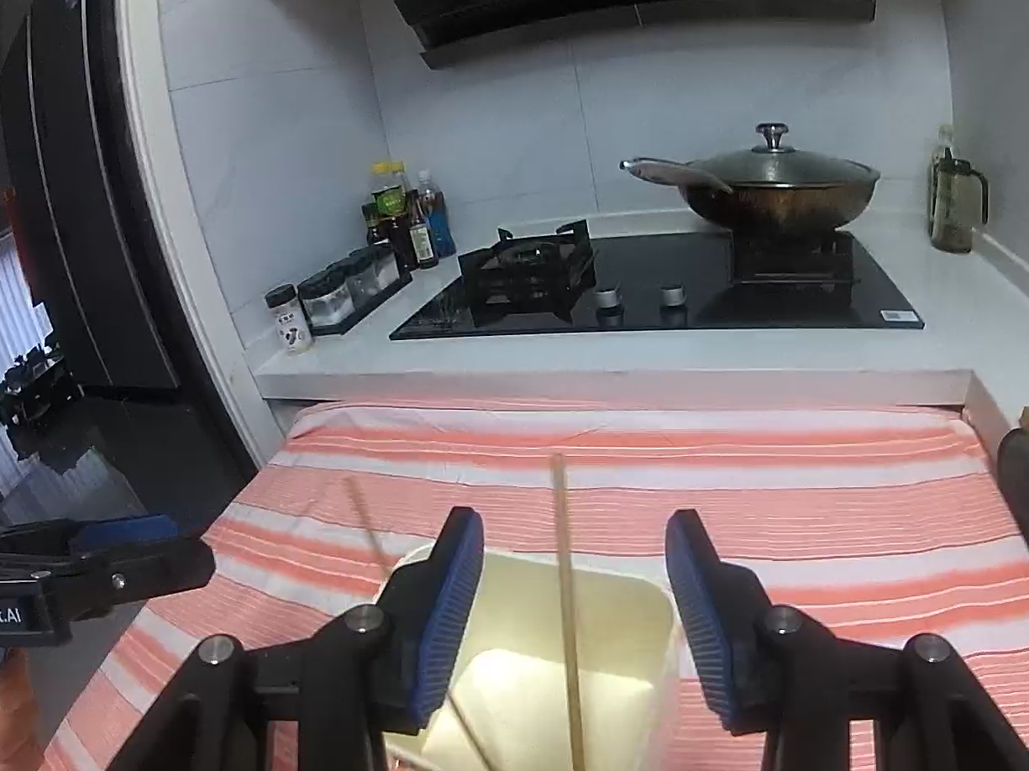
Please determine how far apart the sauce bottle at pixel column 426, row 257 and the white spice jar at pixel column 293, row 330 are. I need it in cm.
It comes to 39.3 centimetres.
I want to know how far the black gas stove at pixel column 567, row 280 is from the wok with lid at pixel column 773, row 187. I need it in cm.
I'd say 35.7 centimetres.
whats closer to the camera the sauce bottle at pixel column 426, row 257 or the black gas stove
It looks like the black gas stove is nearer.
